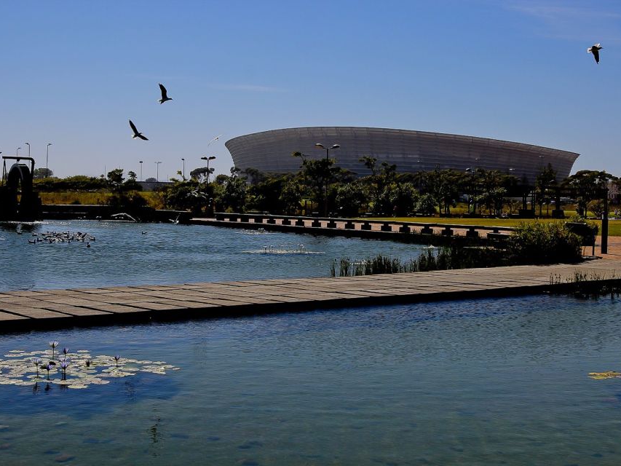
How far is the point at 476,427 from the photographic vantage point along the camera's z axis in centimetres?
634

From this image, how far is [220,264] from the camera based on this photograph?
2375 cm

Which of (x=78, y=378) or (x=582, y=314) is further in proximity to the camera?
(x=582, y=314)

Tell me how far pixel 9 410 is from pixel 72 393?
24.6 inches

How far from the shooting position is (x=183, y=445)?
586 centimetres

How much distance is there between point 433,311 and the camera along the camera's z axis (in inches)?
475

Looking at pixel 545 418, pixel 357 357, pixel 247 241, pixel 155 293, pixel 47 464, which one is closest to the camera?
pixel 47 464

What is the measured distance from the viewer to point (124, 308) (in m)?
10.5

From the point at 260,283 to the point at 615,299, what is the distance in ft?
20.8

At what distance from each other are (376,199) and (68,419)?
68.7m

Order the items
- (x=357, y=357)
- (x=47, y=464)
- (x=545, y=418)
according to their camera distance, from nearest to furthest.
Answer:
(x=47, y=464), (x=545, y=418), (x=357, y=357)

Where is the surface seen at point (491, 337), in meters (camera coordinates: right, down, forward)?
(2.32, 1.34, 10.24)

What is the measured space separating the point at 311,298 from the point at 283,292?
35.1 inches

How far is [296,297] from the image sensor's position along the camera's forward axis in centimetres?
1198

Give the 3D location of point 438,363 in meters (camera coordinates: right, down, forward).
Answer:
(1.39, 1.42, 8.66)

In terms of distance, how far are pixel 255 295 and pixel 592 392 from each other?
5891 mm

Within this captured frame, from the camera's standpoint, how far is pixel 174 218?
61.1m

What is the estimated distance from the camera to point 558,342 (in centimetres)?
999

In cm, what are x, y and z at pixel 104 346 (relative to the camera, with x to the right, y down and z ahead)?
(-230, 127, 898)

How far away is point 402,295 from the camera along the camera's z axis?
12541 mm

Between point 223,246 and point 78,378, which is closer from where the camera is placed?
point 78,378

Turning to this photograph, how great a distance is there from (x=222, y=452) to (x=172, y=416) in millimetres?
930
